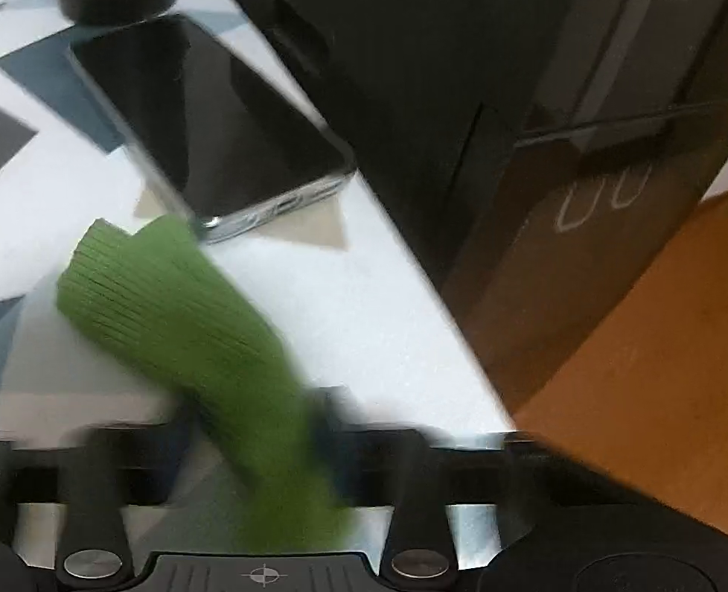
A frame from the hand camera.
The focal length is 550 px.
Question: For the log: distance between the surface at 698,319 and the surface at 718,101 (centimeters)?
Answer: approximately 119.5cm

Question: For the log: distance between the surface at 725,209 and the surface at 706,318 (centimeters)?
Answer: approximately 58.2cm

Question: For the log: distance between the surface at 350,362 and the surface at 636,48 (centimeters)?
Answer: approximately 16.8cm

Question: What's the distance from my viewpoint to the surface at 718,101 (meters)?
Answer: approximately 0.290m

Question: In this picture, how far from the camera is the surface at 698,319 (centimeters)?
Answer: approximately 127.4cm

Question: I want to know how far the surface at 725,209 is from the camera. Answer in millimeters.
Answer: approximately 1613mm

